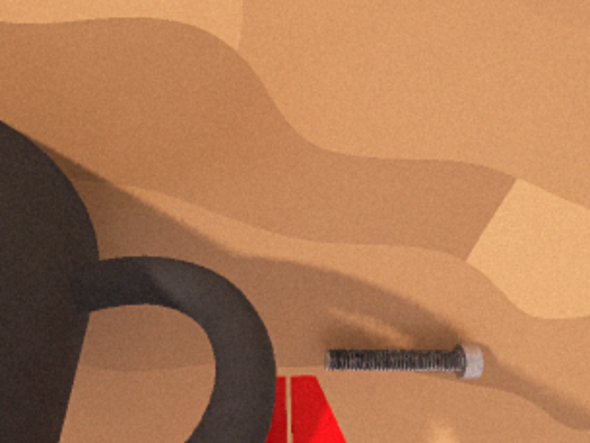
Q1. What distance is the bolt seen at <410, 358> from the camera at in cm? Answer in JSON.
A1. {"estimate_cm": 17.1}

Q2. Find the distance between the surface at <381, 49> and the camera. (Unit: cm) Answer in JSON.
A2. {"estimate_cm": 13.6}

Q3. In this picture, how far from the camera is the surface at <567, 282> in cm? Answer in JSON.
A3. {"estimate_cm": 17.4}

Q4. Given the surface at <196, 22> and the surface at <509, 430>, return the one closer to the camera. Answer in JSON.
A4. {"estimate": "surface at <196, 22>"}

